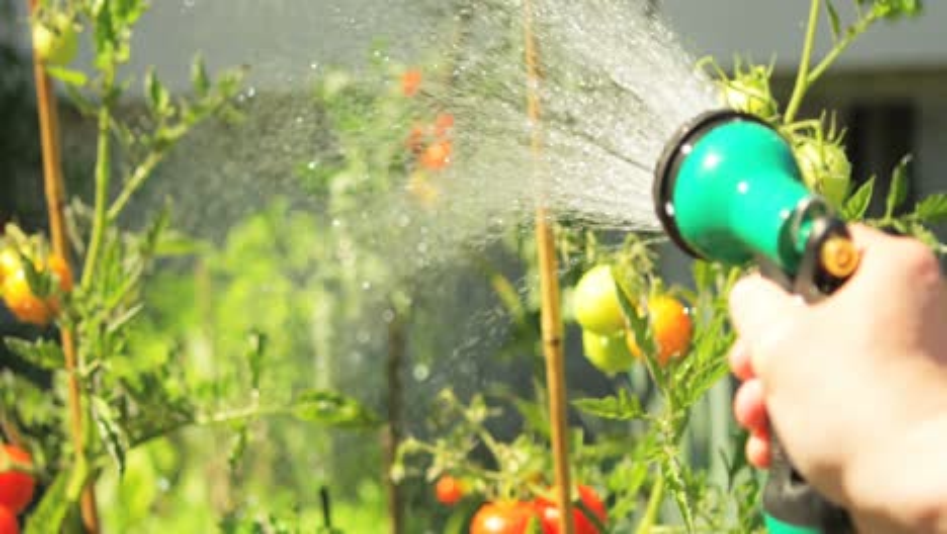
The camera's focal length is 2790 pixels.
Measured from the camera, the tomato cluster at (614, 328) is 200 cm away.
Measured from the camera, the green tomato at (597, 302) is 198 cm away.
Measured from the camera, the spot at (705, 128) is 158 cm away.
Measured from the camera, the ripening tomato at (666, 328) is 196 cm away.
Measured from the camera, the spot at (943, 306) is 148 cm away.
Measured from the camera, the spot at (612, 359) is 206 cm away.
